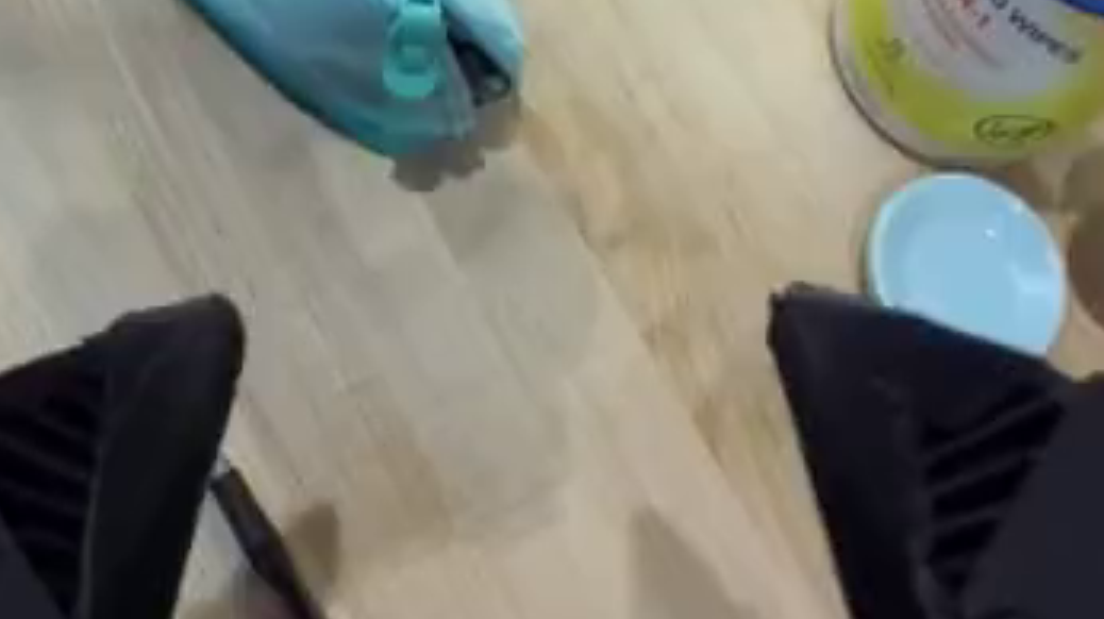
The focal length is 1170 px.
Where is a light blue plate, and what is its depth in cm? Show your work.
Location: (965, 250)
Edge pixels: (875, 222), (1063, 285)
Span in the image = √((1063 - 875)² + (285 - 222)²) = 198 px
Actual span ≈ 7.6 cm
Distance = focal length · actual span / span in the image = 1170 · 7.6 / 198 = 44.9 cm
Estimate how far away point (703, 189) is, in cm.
44.5
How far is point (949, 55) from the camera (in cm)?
40.6
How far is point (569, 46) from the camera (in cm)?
45.3
